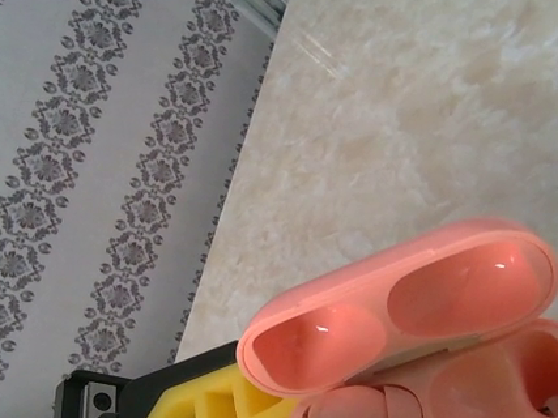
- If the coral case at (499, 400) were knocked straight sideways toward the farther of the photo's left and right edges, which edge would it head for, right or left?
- left
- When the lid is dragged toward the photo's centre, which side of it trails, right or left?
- right
